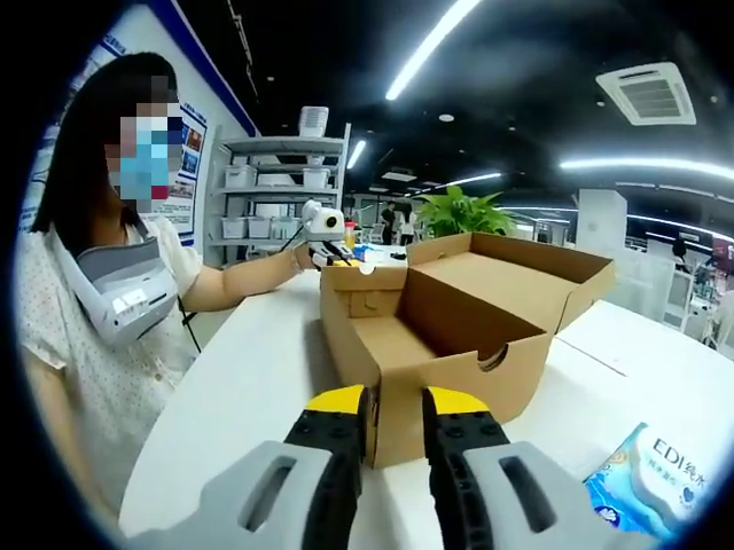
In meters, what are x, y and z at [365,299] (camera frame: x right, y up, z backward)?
(-0.034, -0.031, -0.390)

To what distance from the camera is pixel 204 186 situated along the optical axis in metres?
1.740

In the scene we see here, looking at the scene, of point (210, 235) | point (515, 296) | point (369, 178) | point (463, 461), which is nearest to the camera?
point (463, 461)

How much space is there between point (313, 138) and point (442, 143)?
8.150 ft

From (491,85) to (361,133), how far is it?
2456mm

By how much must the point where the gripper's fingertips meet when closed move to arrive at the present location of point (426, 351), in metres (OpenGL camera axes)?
(0.039, -0.036, -0.170)

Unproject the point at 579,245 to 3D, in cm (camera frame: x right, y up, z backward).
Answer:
(402.4, 72.0, -380.7)

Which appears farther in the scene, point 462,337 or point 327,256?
point 327,256

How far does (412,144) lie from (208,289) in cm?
440.1

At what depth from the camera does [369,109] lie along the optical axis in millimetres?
2808

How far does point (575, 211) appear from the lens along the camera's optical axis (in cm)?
391.9

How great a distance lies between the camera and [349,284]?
1.228 feet

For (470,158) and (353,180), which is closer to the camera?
(470,158)

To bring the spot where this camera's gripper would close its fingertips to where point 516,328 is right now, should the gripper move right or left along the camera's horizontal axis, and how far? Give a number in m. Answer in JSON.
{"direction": "right", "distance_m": 0.108}

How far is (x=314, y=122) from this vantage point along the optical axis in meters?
2.167

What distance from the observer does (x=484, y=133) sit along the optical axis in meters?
2.976

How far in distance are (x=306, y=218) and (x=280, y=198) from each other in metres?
2.749

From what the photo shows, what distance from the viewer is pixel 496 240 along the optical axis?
0.411 meters

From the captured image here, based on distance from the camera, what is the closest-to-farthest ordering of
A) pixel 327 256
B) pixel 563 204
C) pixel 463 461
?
1. pixel 463 461
2. pixel 327 256
3. pixel 563 204

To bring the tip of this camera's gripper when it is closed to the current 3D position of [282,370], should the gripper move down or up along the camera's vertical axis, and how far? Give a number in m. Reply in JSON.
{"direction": "down", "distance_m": 0.043}

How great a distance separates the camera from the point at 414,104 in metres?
2.582

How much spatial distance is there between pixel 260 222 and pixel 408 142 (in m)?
2.982

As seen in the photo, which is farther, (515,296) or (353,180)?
(353,180)

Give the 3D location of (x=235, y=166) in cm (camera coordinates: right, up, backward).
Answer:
(-163.8, 123.4, -202.7)

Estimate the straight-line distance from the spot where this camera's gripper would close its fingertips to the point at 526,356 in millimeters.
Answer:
91

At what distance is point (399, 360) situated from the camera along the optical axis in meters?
0.274

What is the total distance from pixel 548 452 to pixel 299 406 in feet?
0.730
